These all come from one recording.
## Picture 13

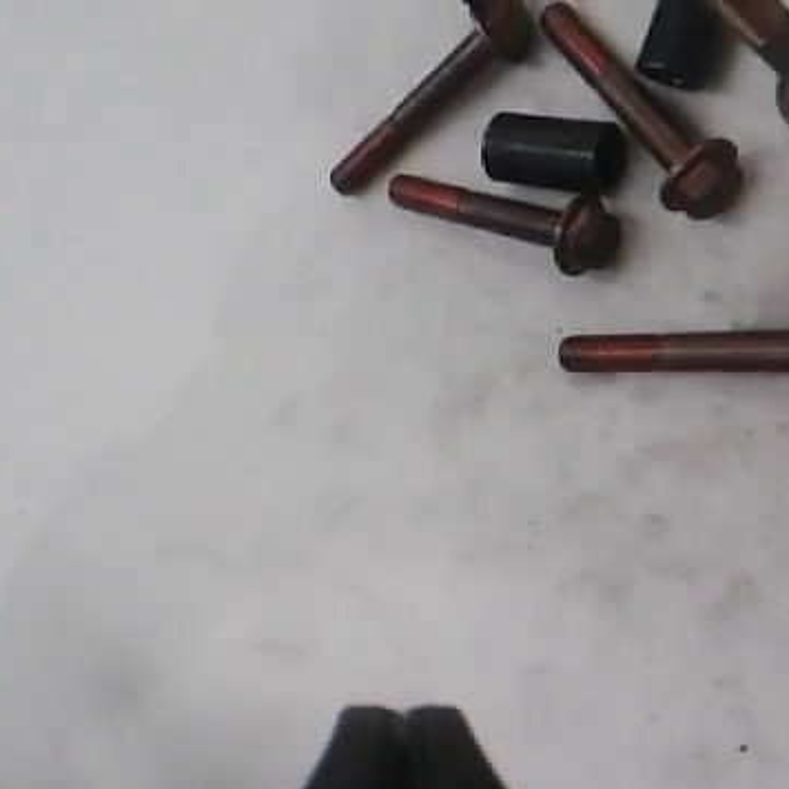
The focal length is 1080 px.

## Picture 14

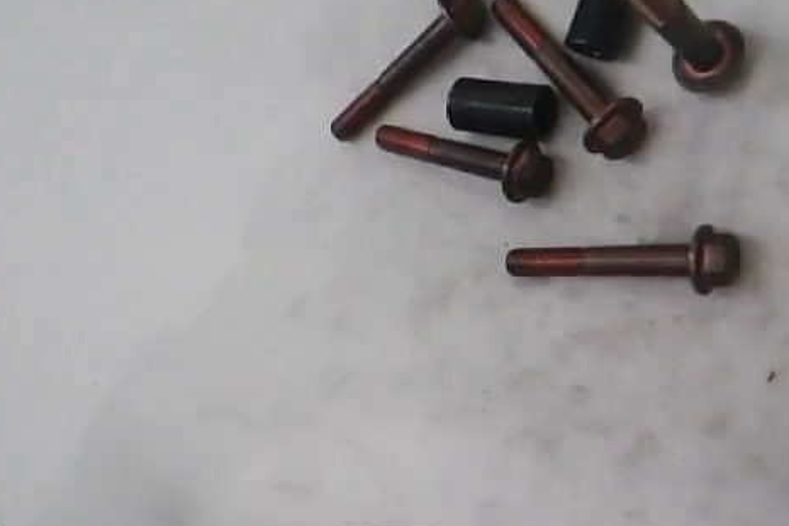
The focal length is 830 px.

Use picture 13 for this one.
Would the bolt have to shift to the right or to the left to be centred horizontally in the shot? Left
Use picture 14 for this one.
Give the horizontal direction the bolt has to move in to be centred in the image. Left
